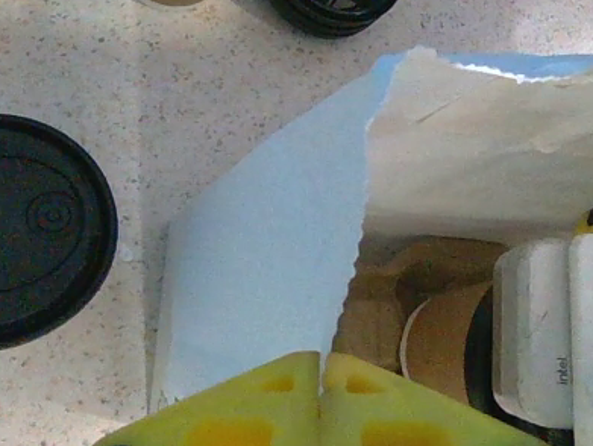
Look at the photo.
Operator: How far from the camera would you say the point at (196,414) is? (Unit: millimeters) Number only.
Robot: 74
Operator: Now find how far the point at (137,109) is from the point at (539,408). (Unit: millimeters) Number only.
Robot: 275
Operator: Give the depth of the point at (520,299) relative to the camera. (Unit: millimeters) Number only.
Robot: 136
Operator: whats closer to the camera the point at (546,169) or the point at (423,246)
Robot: point at (546,169)
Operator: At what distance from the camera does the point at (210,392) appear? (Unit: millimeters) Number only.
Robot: 79
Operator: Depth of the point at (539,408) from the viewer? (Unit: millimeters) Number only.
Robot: 125
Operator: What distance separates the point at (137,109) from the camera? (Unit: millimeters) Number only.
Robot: 337
